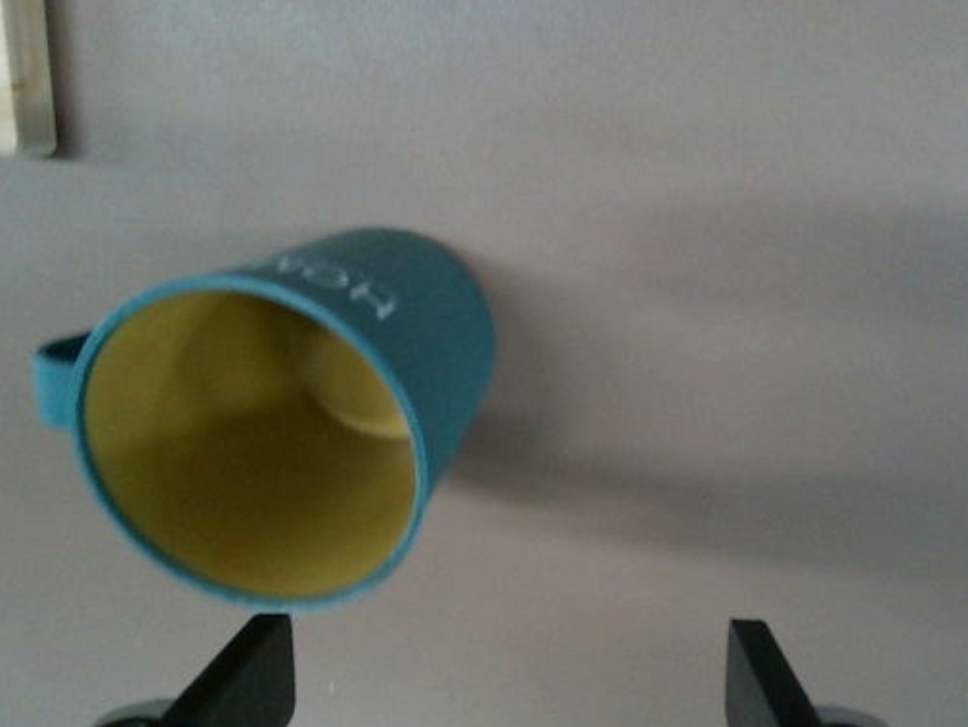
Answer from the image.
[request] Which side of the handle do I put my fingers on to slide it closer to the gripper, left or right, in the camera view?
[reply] left
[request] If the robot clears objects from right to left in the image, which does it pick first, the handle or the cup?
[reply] the cup
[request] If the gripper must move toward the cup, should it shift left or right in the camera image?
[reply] left
